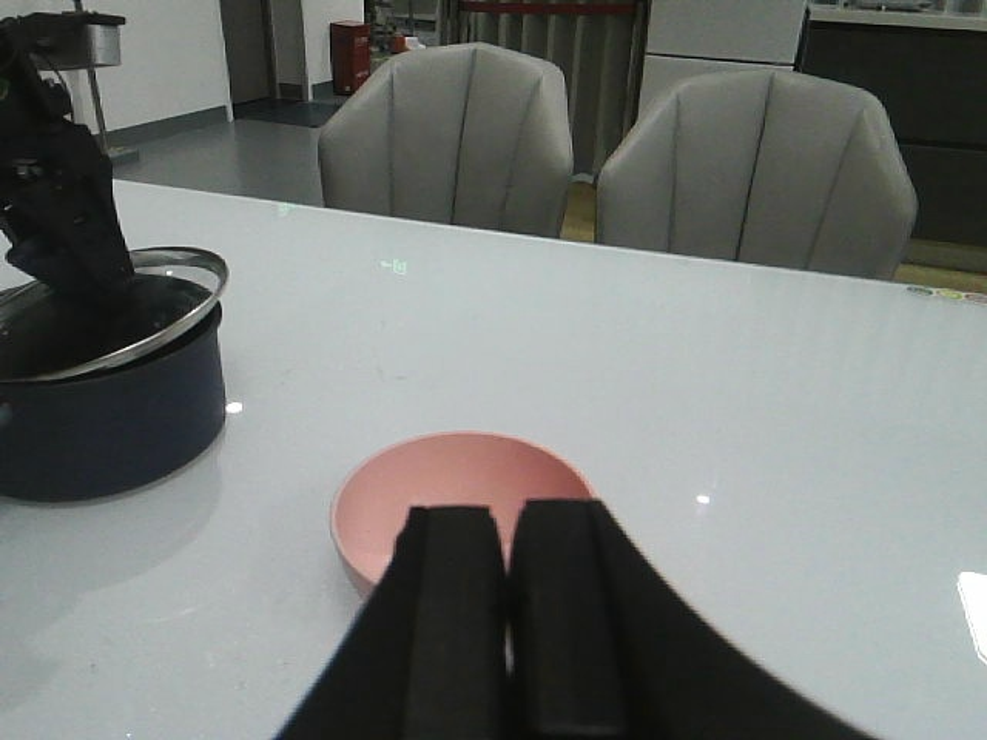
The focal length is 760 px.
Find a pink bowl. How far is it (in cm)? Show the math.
Location: (454, 469)
Opposite edges: (333, 530), (575, 471)
Apparent size = √((575 − 333)² + (530 − 471)²) = 249 px
Actual size ≈ 13.7 cm
Depth = focal length × actual size / apparent size = 760 × 13.7 / 249 = 41.8 cm
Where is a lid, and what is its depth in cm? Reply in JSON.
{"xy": [56, 338], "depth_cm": 44.8}
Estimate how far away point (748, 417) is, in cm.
58.7
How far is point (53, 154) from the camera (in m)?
0.400
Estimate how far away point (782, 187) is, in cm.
123.6
